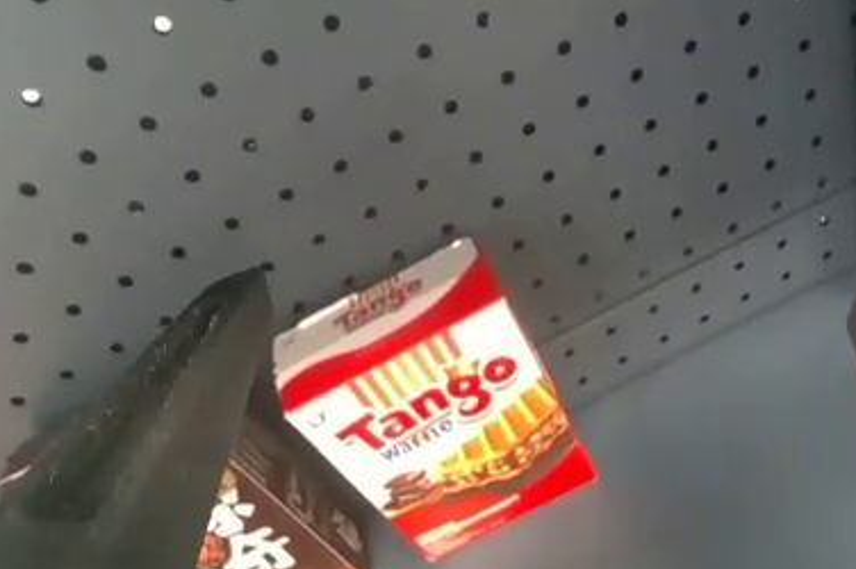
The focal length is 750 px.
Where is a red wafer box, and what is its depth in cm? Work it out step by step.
Pixel: (417, 392)
Endpoints: (331, 459), (535, 354)
Size in the image = √((535 − 331)² + (459 − 354)²) = 229 px
Real size ≈ 9.7 cm
Depth = focal length × real size / size in the image = 750 × 9.7 / 229 = 31.8 cm
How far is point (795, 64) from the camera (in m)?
0.324
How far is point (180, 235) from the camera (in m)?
0.299
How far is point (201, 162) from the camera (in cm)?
28.3
